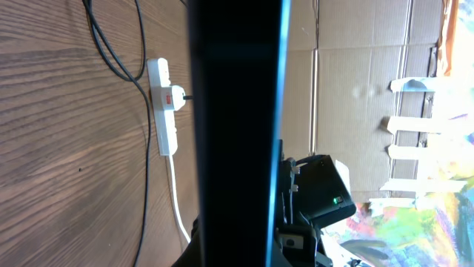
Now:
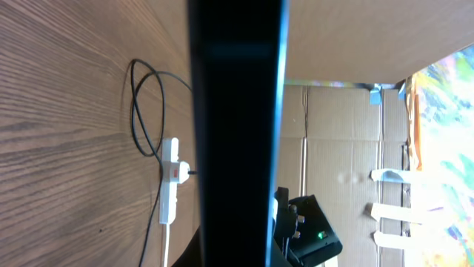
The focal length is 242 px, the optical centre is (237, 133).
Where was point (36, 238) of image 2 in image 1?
out of view
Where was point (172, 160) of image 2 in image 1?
[163, 85]
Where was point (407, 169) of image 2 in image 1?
[433, 75]
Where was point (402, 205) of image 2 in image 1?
[422, 116]
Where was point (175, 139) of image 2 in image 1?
[163, 60]
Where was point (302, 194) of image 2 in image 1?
[313, 113]
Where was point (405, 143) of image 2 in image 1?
[435, 44]
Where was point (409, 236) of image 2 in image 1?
[425, 146]
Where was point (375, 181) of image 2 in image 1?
[395, 92]
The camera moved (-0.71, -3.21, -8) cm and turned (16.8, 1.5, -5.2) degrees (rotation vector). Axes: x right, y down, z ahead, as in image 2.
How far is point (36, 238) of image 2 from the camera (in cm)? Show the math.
Match in image 1: out of view, so can't triangulate
Estimated depth: about 23.1 cm
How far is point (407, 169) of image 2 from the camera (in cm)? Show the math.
Match in image 1: (433, 75)
Lens distortion: small
Corrected for the turn = (433, 75) rotated by (-16.8, -1.5, 5.2) degrees = (421, 164)
Shift in x = 421 - 407 = 14 px
Pixels from centre = 421 - 237 = 184 px
Depth = (focal length * move right - pixels from centre * move ahead) / shift = (242 * (-0.71) - 184 * (-8)) / 14 = (-171.82 - (-1472)) / 14 = 1300.18 / 14 = 92.9 cm
